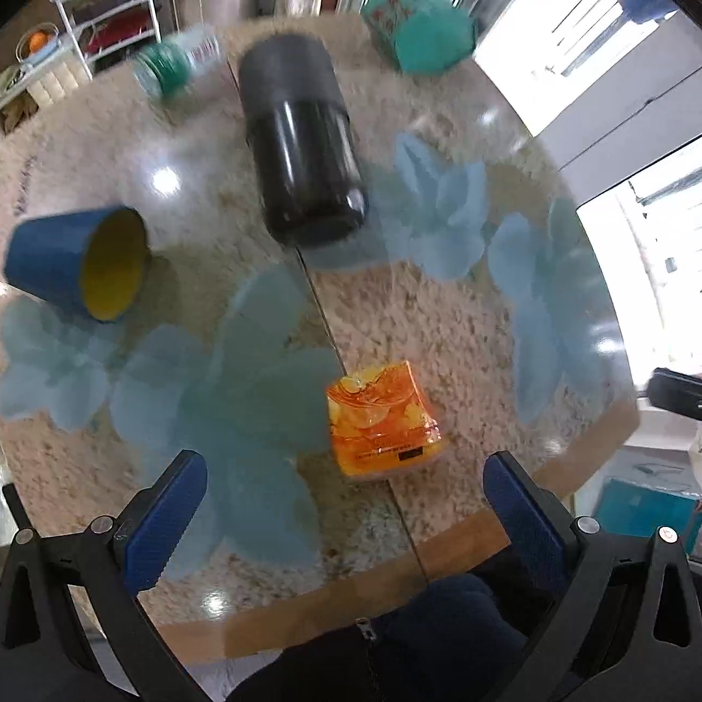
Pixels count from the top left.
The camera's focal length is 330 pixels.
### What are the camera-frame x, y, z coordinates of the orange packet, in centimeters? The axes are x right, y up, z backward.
[1.7, -3.4, -16.4]

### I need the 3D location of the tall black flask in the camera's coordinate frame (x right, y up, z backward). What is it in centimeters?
[-2.7, 12.4, -16.2]

